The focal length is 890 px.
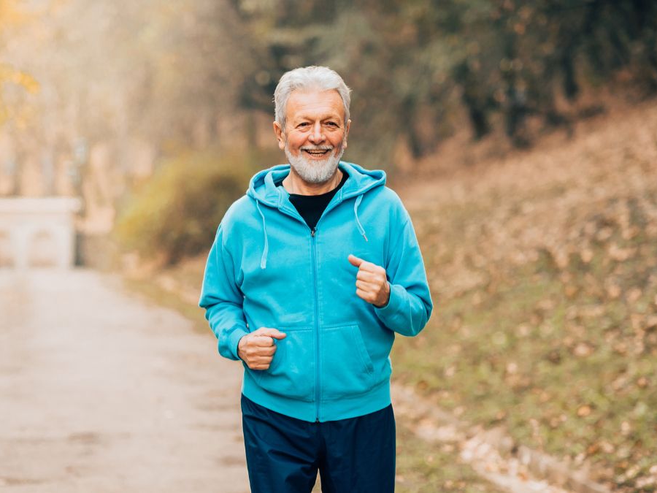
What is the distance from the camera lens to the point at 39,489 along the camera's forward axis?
21.2 ft

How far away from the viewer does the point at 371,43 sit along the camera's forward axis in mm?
22898

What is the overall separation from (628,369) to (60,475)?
5338mm

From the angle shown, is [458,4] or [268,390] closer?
[268,390]

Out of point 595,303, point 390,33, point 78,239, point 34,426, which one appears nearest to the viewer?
point 34,426

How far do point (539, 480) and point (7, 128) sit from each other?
4394 centimetres

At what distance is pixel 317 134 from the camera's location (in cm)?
313

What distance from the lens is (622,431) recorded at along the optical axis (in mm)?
7491

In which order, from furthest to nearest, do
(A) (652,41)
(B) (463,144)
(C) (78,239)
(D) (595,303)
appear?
(C) (78,239)
(B) (463,144)
(A) (652,41)
(D) (595,303)

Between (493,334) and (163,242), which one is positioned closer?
(493,334)

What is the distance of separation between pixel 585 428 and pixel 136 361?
7.43 m

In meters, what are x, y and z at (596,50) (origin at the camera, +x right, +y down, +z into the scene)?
(5.89, -4.33, 19.94)

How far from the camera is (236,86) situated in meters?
26.0

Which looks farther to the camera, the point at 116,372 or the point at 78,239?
the point at 78,239

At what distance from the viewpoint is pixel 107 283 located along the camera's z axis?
3198cm

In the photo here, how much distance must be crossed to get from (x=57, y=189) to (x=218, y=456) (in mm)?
60167

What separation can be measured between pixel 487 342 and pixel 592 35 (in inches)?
413

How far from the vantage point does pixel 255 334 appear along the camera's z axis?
303 centimetres

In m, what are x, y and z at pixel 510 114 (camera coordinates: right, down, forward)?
(4.85, -3.53, 24.05)

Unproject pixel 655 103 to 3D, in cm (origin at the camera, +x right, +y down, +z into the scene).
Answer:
(745, -326, 2066)

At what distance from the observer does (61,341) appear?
51.3 feet

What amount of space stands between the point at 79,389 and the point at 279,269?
27.1 ft

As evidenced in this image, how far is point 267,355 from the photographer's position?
9.93ft
